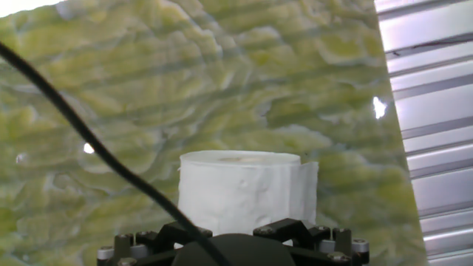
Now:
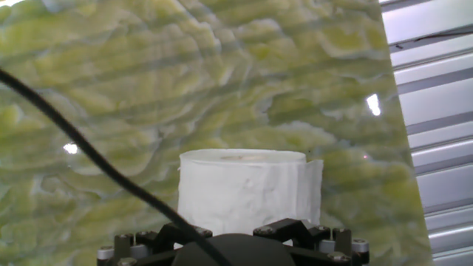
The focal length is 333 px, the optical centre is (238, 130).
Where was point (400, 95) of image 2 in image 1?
[396, 101]
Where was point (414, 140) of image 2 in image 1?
[412, 144]
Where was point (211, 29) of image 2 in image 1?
[213, 36]
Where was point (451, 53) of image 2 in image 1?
[448, 60]
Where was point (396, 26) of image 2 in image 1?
[394, 34]
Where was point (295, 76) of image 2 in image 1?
[293, 81]
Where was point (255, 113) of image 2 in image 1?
[254, 116]
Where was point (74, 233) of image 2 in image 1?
[83, 228]
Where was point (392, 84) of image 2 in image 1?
[388, 90]
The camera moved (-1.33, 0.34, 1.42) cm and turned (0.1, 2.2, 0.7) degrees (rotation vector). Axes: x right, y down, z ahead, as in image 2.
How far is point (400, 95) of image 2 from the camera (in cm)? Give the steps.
Same point in image 1: (396, 101)
Lens distortion: small
Corrected for the turn = (396, 101) rotated by (-0.1, -2.2, -0.7) degrees = (380, 100)
Disparity in x = 380 - 400 = -20 px
Pixels from centre = 380 - 238 = 142 px
Depth = (focal length * move right - pixels from centre * move ahead) / disparity = (333 * (-1.33) - 142 * 1.42) / (-20) = (-442.89 - 201.64) / (-20) = -644.53 / (-20) = 32.2 cm
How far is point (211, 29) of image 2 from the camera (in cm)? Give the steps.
Same point in image 1: (213, 36)
Lens distortion: small
Corrected for the turn = (213, 36) rotated by (-0.1, -2.2, -0.7) degrees = (199, 37)
Disparity in x = 199 - 211 = -12 px
Pixels from centre = 199 - 238 = -39 px
Depth = (focal length * move right - pixels from centre * move ahead) / disparity = (333 * (-1.33) - (-39) * 1.42) / (-12) = (-442.89 - (-55.38)) / (-12) = -387.51 / (-12) = 32.3 cm
